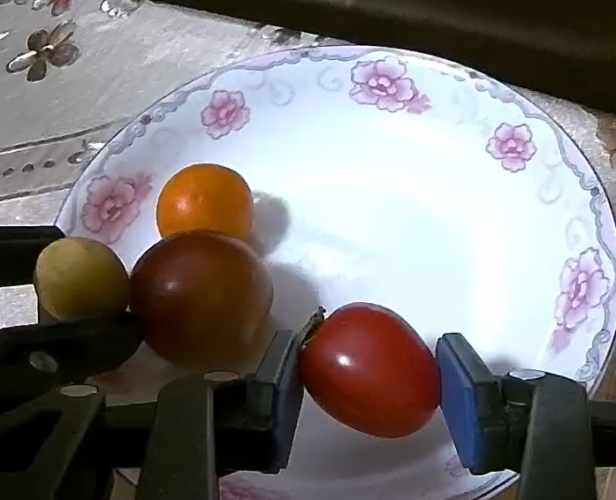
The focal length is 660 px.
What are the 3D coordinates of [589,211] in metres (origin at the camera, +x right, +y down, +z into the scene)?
(0.086, -0.011, 0.187)

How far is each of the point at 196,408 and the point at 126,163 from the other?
15.2 cm

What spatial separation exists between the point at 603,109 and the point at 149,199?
0.627 ft

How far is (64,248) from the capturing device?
170 mm

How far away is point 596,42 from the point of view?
0.768 ft

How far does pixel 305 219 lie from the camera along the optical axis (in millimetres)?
229

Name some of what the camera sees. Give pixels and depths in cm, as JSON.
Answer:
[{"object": "white floral plate", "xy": [436, 184], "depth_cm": 22.7}, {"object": "dark red fruit", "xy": [200, 296], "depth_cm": 17.5}, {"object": "tan round fruit", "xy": [79, 275], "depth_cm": 16.8}, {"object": "orange fruit", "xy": [204, 200], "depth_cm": 20.5}, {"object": "red tomato", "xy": [370, 369], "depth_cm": 13.2}]

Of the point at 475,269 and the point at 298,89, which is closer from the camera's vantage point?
the point at 475,269

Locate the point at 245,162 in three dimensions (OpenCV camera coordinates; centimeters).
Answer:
(-2.4, -3.2, 24.3)

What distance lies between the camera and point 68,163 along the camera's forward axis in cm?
26.6

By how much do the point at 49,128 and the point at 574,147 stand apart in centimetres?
22.2

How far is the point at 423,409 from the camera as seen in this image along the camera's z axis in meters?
0.133

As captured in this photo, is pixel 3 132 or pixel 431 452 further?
pixel 3 132

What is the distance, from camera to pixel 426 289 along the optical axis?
0.207 m

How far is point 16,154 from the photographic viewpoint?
10.70 inches

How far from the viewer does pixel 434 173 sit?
22.8cm

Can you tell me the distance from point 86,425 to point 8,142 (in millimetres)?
232

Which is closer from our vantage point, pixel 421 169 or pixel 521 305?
pixel 521 305
